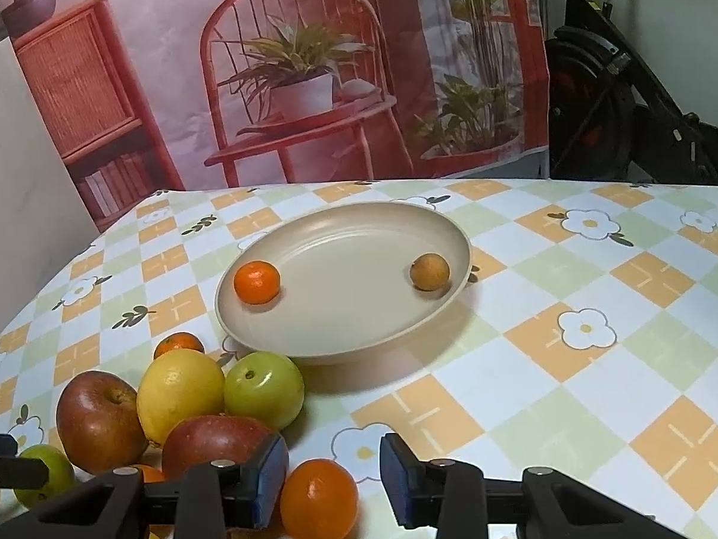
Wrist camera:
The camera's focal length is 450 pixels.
What would you say the width of the small brown fruit seen at <429, 272> is?
A: 0.03 meters B: 0.06 meters
Answer:
A
Camera-to-small tangerine seen at <258, 282> range?
A: 0.34 meters B: 0.60 meters
Answer:
A
Test: the small tangerine seen at <258, 282> width greater than 0.06 meters?
A: Yes B: No
Answer:
B
Distance of the small brown fruit seen at <429, 272> from the lens?
A: 0.16 meters B: 0.30 meters
Answer:
B
Compute the norm of the vector from the green fruit seen at <54, 465> to the orange seen at <320, 502>.
A: 0.38 meters B: 0.18 meters
Answer:
B
Which is closer: the beige plate seen at <350, 322>, the green fruit seen at <54, 465>?
A: the beige plate B: the green fruit
Answer:
B
